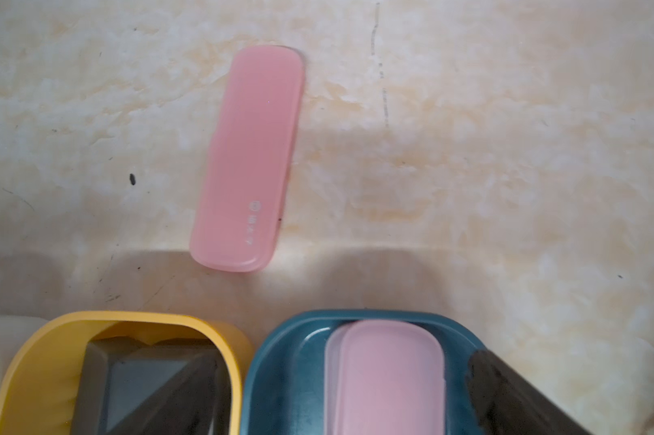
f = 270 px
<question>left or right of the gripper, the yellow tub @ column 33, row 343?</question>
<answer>For the yellow tub @ column 33, row 343, it's left.</answer>
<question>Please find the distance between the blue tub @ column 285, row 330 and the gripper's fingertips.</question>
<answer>0.10 metres away.</answer>
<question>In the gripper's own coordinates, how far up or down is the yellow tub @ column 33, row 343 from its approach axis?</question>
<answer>Go 0.07 metres down.</answer>
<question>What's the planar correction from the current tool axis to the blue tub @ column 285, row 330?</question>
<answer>You'd move 0.04 metres left and 0.05 metres down.</answer>
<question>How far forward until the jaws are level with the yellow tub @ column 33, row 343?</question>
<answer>0.07 metres along the approach axis.</answer>
